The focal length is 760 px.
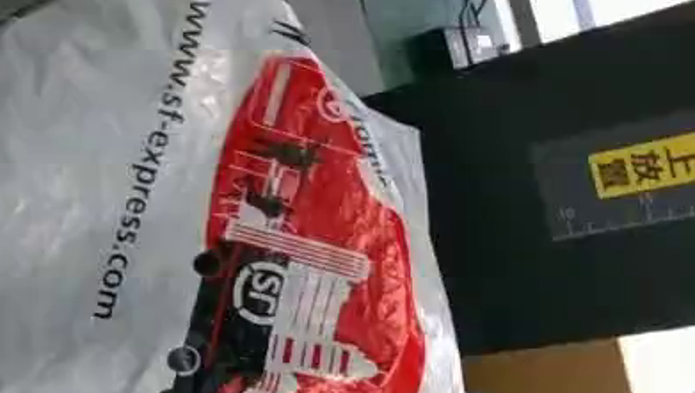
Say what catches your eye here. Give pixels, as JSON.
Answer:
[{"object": "parcel", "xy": [221, 283]}]

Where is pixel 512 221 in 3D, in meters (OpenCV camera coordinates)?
(0.089, 0.013, 0.405)

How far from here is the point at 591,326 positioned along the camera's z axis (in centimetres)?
39.5

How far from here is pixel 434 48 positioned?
1.987 feet

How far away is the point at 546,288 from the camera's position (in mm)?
403

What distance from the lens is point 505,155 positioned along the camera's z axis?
0.400 metres

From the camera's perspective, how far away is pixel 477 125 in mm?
406

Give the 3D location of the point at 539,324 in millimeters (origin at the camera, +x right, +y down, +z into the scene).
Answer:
(104, 69, 410)

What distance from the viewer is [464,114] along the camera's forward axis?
1.339 feet

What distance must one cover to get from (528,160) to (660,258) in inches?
3.25

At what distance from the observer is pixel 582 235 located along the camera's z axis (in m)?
0.387

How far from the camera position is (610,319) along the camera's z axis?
0.389m
